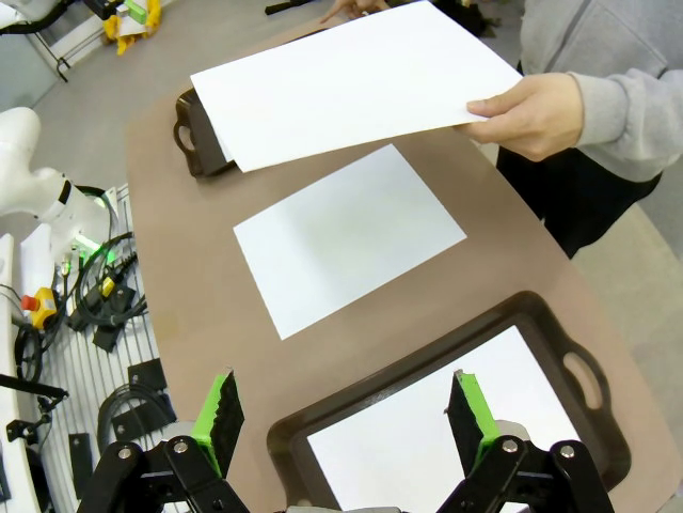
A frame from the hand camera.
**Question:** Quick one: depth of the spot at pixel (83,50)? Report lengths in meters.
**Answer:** 2.746 m

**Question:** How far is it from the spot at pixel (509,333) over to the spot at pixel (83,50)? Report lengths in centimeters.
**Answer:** 408.9 cm

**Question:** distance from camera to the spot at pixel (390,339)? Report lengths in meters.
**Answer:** 0.433 m

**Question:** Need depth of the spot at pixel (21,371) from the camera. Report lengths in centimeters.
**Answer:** 65.2 cm

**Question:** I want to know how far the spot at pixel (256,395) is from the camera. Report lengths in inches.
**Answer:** 17.4 in

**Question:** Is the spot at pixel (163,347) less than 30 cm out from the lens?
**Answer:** No

